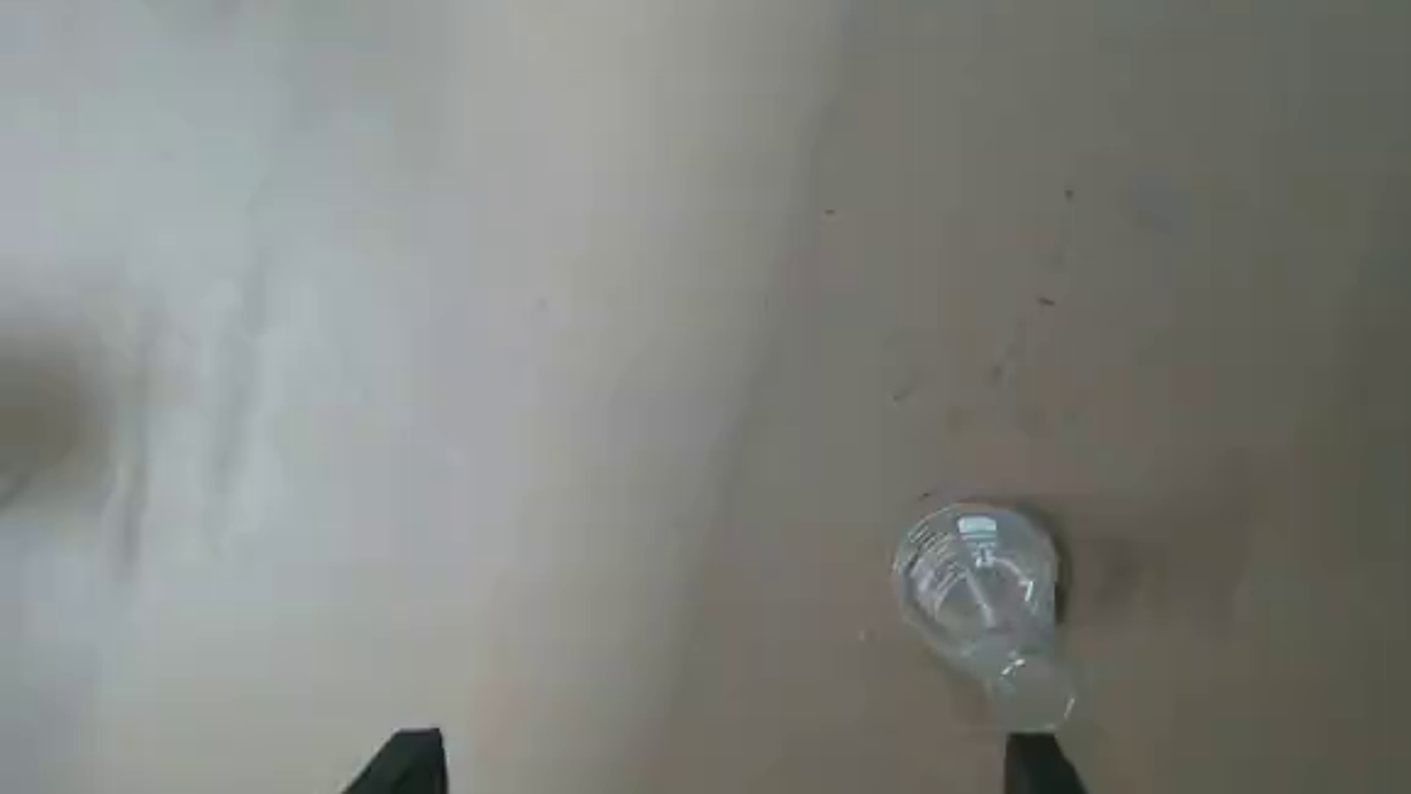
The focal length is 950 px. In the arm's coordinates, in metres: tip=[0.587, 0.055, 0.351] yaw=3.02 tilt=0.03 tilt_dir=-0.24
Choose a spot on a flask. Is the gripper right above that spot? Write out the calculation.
Flask: at (980, 577)
Going straight down, the gripper lands at: (791, 438)
Error right in the image: about 0.101 m
Error up in the image: about -0.075 m
Image right, in the arm's axes = (cos(yaw), sin(yaw)) = (cos(3.02), sin(3.02)) = (-0.993, 0.121)
Image up, in the arm's axes = (-sin(yaw), cos(yaw)) = (-0.121, -0.993)
Move = error right * image right + error up * image up = 0.101 * (-0.993, 0.121) + (-0.075) * (-0.121, -0.993) = (-0.091, 0.087) m
Target = tip + move = (0.587, 0.055) + (-0.091, 0.087) = (0.496, 0.142) m
Length of the move = sqrt((-0.091)^2 + 0.087^2) = 0.126 m
Lined up (within 0.02 m)? 0.126 >= 0.02, so no
